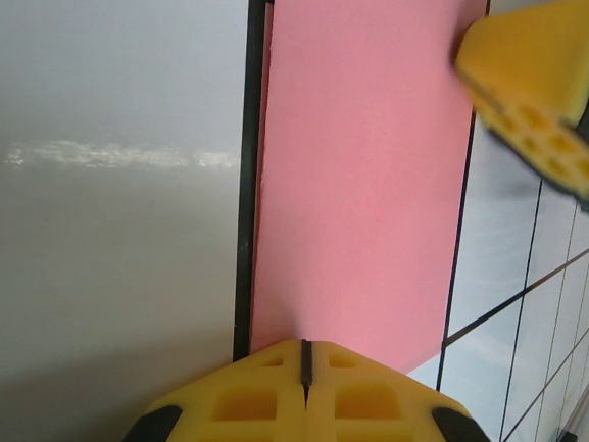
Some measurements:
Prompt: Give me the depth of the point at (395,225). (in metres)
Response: 0.12

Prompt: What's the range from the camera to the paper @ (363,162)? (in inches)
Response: 4

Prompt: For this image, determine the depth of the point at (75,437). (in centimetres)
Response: 6

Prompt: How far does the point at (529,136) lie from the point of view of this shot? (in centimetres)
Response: 13

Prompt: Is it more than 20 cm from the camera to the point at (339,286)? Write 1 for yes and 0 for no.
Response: 0

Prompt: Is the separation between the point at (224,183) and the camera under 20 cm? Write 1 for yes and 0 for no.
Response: 1

